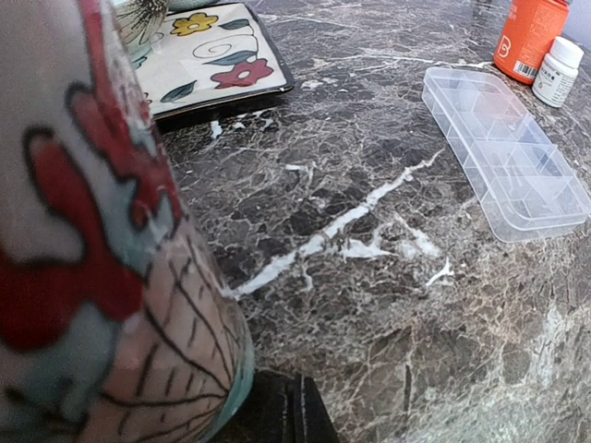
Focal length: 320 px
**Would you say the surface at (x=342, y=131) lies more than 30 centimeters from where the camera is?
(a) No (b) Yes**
(a) No

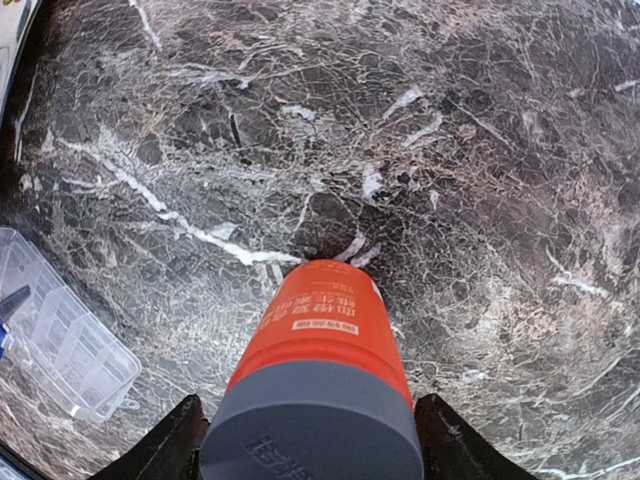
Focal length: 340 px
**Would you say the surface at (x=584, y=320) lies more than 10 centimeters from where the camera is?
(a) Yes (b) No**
(a) Yes

